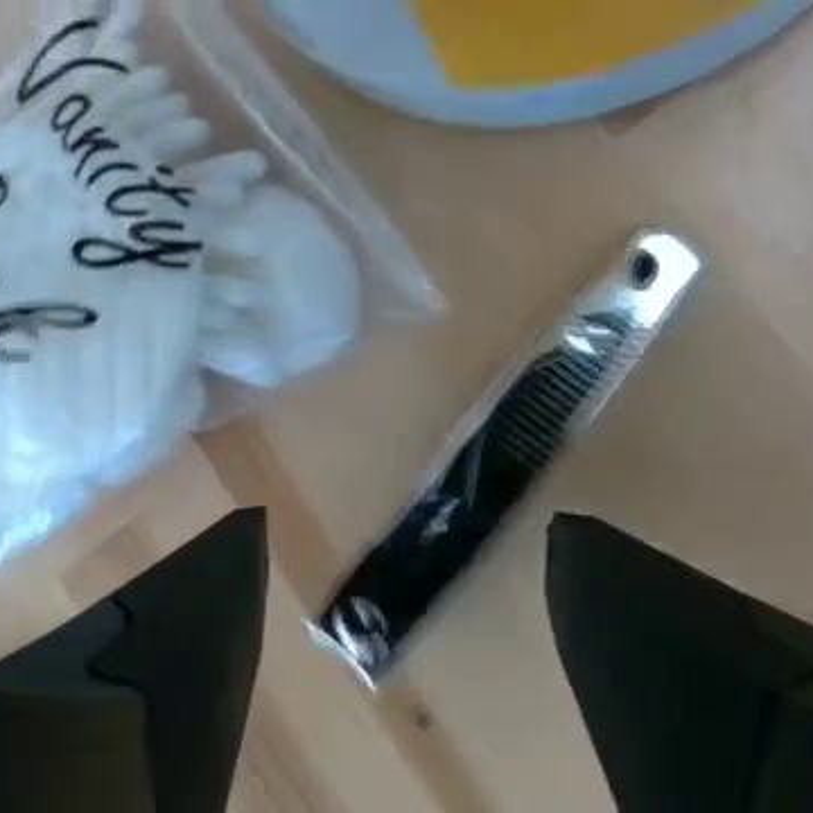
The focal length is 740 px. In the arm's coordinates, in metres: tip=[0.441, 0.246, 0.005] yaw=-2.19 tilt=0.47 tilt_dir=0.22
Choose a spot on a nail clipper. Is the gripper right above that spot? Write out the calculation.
Nail clipper: at (506, 455)
Going straight down, the gripper lands at: (427, 518)
Gap right in the picture ≈ 0.013 m
Gap up in the picture ≈ 0.011 m
Picture right, in the arm's axes = (cos(yaw), sin(yaw)) = (cos(-2.19), sin(-2.19)) = (-0.580, -0.814)
Picture up, in the arm's axes = (-sin(yaw), cos(yaw)) = (0.814, -0.580)
Move = gap right × picture right + gap up × picture up = 0.013 × (-0.580, -0.814) + 0.011 × (0.814, -0.580) = (0.001, -0.017) m
Goal = tip + move = (0.441, 0.246) + (0.001, -0.017) = (0.442, 0.229) m
Length of the move = √(0.001² + (-0.017)²) = 0.017 m
Lined up (within 0.02 m)? 0.017 < 0.02, so yes
